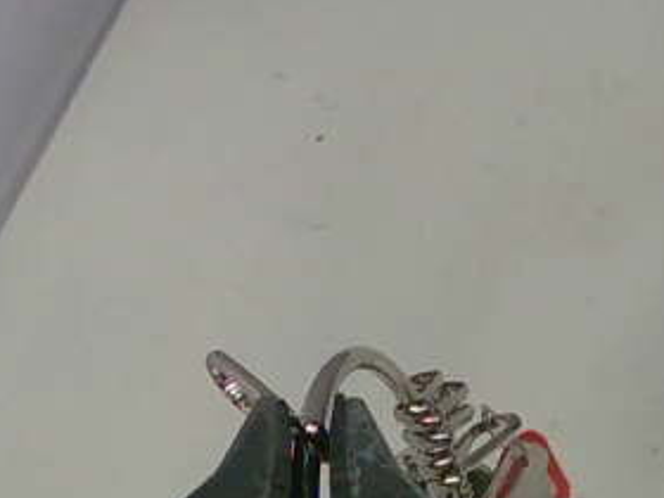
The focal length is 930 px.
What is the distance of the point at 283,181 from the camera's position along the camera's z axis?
63.2cm

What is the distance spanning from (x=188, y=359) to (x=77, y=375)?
86mm

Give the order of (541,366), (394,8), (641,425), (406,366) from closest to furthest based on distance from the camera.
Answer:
(641,425) → (541,366) → (406,366) → (394,8)

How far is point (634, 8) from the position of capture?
0.590 m

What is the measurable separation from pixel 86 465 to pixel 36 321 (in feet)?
0.444

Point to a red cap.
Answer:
(534, 487)

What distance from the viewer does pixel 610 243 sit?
505 mm

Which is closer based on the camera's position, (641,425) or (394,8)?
(641,425)

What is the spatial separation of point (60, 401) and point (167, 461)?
0.342 ft

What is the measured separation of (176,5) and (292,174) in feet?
0.823

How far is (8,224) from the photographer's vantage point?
732mm

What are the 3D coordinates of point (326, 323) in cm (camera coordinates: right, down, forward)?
(-0.4, 4.5, 55.3)

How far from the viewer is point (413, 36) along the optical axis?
0.658m

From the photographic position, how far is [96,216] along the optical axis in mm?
693

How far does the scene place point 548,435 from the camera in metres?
0.459

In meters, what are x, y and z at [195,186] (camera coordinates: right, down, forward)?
(-0.097, -0.044, 0.665)

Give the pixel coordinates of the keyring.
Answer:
(366,354)

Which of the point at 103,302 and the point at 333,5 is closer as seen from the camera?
the point at 103,302

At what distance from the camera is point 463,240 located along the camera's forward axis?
0.545 meters
